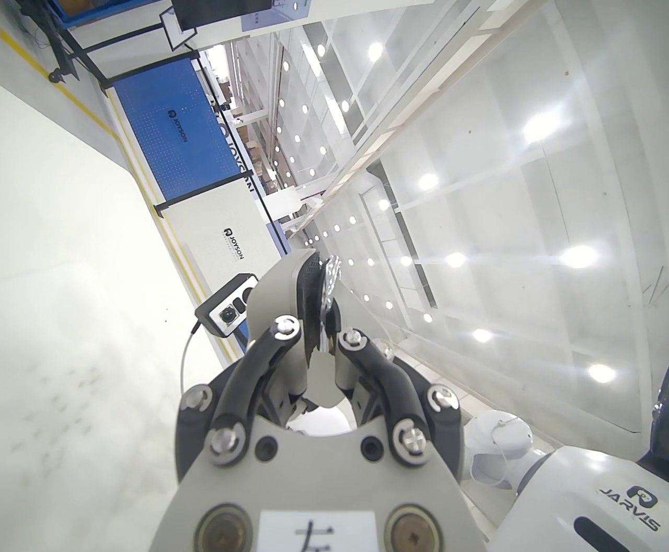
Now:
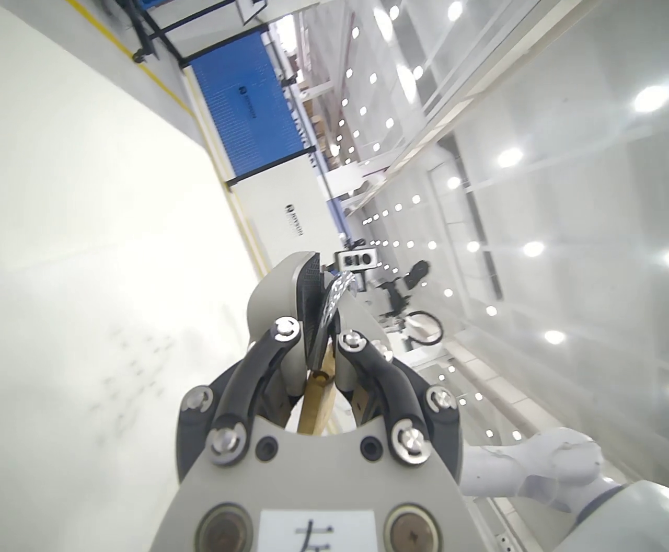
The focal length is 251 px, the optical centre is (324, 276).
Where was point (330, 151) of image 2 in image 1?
[267, 176]
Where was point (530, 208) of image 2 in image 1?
[448, 224]
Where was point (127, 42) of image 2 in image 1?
[43, 60]
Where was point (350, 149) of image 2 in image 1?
[287, 174]
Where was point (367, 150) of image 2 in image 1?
[303, 175]
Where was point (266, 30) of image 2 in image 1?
[196, 57]
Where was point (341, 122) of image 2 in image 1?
[276, 148]
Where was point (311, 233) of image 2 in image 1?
[252, 256]
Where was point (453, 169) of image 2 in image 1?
[382, 192]
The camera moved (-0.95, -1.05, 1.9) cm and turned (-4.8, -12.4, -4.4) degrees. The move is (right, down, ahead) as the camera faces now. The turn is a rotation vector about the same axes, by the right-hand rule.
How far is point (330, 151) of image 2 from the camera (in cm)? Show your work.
Same point in image 1: (267, 176)
Lens distortion: small
Corrected for the turn = (267, 176) rotated by (4.8, 12.4, 4.4) degrees = (330, 151)
Parallax in x = 330 - 330 = 0 px, too small to triangulate
Estimated depth: about 669.2 cm
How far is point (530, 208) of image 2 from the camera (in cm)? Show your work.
Same point in image 1: (448, 224)
Lens distortion: too large to triangulate
Estimated depth: about 400.7 cm
